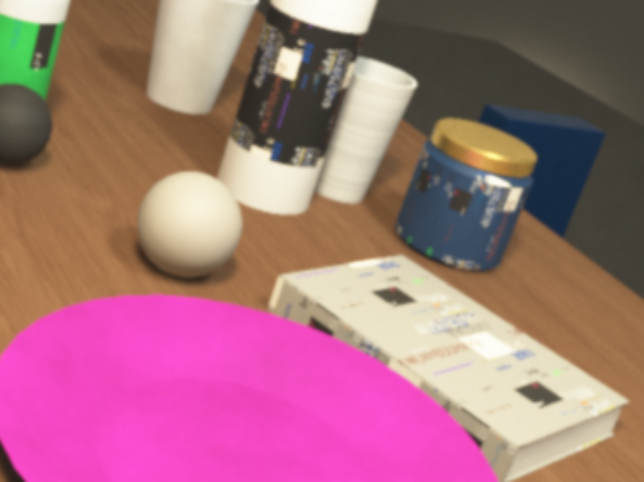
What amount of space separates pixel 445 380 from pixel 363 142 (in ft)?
1.016

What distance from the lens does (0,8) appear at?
815mm

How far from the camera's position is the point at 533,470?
66.7cm

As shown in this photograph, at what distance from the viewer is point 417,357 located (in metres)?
0.691

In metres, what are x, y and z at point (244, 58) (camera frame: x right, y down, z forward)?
(-0.086, -0.204, 1.291)

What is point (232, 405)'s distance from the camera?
62.0 cm

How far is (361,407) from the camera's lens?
0.647 metres

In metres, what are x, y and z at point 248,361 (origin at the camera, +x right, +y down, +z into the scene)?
(-0.041, 0.067, 0.657)

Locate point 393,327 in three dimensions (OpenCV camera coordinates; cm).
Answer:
(4.3, 5.2, 71.9)

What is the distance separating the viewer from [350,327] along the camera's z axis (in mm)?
701

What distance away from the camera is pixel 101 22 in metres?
1.246

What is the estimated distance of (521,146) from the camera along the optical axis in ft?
3.010

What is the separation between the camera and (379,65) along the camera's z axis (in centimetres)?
97.8
